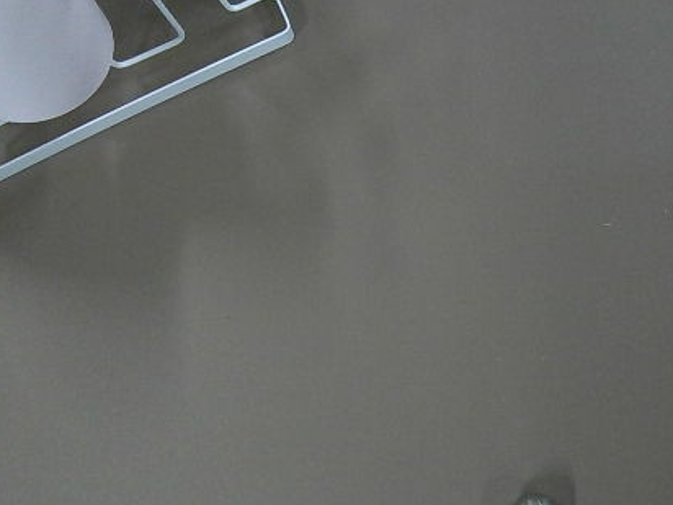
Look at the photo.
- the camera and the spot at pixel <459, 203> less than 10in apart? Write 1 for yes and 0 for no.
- 0
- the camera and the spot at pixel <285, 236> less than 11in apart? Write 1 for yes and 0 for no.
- 0
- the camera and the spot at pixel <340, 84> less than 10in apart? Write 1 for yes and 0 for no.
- 0
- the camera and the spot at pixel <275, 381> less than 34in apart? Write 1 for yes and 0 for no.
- 1
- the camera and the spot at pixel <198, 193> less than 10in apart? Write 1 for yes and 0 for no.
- 0
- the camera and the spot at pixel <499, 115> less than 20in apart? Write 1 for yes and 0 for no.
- 1
